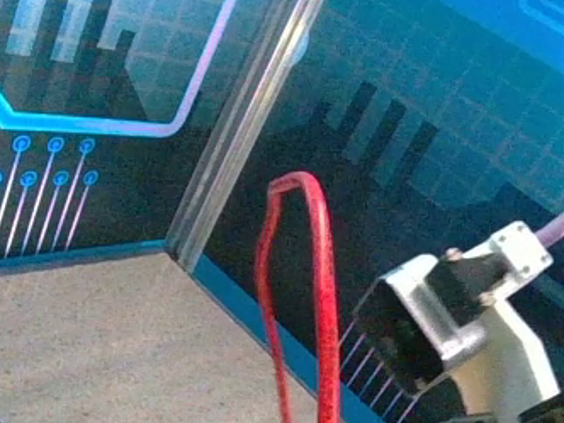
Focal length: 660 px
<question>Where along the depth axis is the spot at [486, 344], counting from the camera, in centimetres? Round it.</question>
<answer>23cm.</answer>
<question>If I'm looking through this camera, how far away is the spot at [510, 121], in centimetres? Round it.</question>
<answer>64cm.</answer>
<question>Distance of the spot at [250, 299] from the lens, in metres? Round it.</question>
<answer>0.84m.</answer>
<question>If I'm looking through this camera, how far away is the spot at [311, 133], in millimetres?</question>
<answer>778mm.</answer>
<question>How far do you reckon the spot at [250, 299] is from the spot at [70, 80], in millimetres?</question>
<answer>348mm.</answer>
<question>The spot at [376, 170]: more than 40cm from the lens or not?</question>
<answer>Yes.</answer>
